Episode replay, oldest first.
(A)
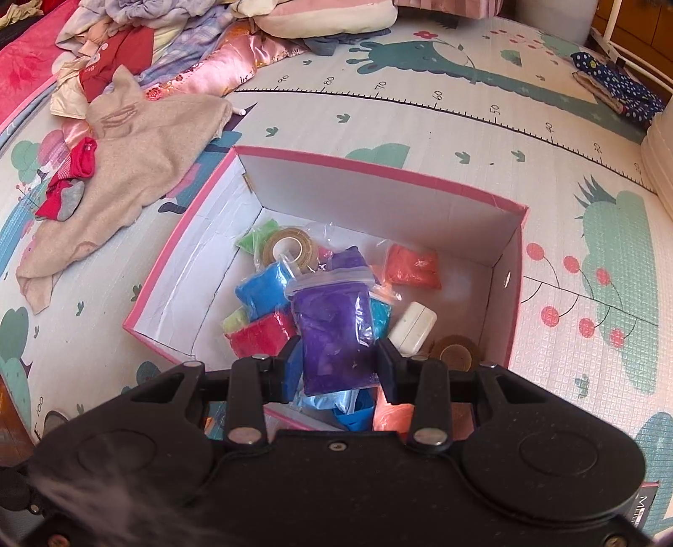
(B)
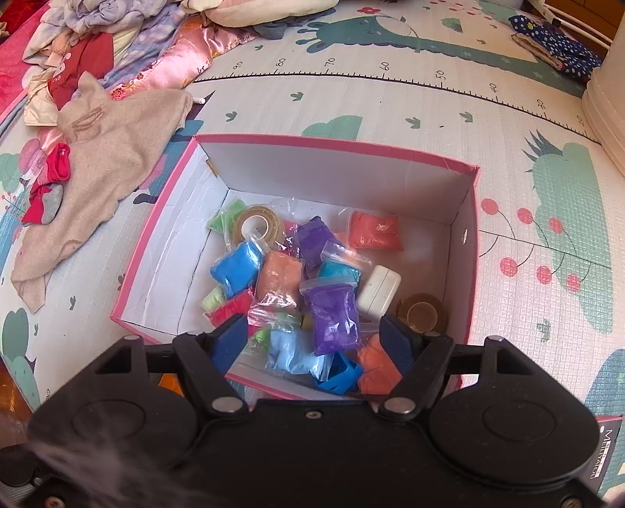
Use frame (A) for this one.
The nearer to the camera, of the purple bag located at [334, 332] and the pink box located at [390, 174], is the purple bag.
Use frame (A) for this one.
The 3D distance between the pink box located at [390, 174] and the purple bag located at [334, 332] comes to 16.0 cm.
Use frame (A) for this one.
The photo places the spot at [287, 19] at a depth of 47.9 cm.
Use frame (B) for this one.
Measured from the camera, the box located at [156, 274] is 26.5 cm away.
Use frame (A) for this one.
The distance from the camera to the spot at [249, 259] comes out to 34.3 cm.
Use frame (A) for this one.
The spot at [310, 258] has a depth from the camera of 28.8 cm.
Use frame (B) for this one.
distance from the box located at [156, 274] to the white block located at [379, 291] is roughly 21.7 cm
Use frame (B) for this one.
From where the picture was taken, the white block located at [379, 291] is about 24.2 cm away.
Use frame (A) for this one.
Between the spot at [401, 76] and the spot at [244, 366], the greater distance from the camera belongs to the spot at [401, 76].
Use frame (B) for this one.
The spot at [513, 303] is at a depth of 25.9 cm.
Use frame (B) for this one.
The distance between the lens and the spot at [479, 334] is 25.5 cm.
